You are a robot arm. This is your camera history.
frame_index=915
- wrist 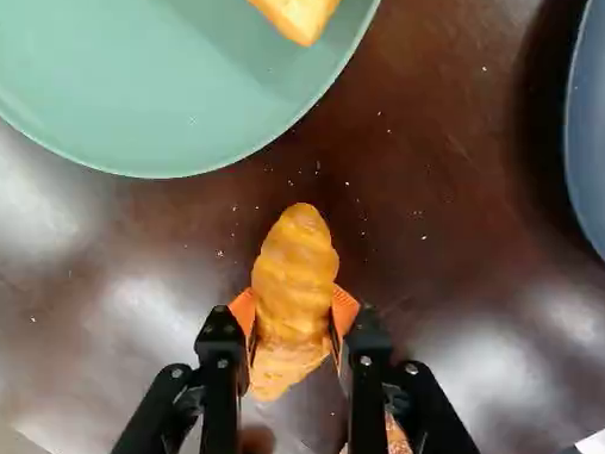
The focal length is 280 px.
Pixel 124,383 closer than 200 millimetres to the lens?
no

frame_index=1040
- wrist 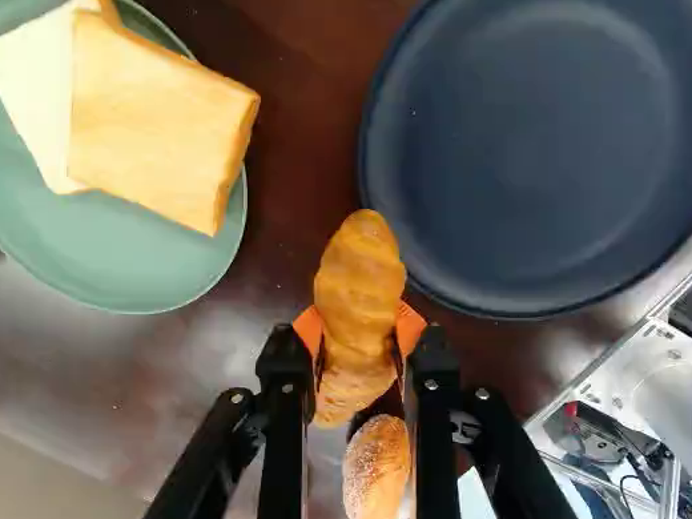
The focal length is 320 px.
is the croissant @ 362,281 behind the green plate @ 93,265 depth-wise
no

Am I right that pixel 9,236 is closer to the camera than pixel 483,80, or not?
no

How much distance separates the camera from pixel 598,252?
242 millimetres

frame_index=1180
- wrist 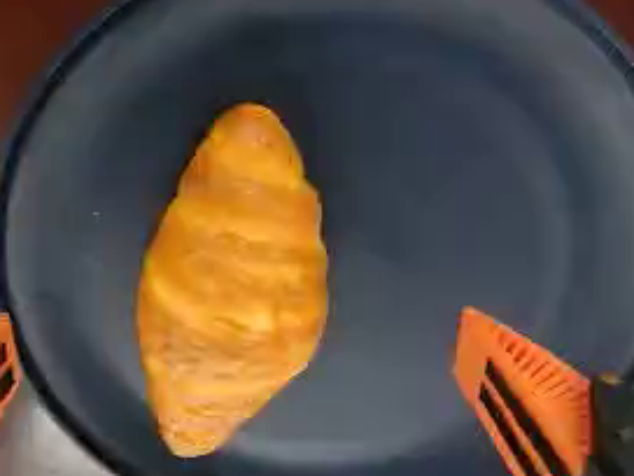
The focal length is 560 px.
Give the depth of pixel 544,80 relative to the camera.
192 millimetres

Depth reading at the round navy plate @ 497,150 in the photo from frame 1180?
204 millimetres

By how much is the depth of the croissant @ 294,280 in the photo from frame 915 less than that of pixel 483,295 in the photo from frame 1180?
75 millimetres

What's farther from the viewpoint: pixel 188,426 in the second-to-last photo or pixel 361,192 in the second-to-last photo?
pixel 188,426 in the second-to-last photo

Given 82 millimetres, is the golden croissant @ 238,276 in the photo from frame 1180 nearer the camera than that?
no

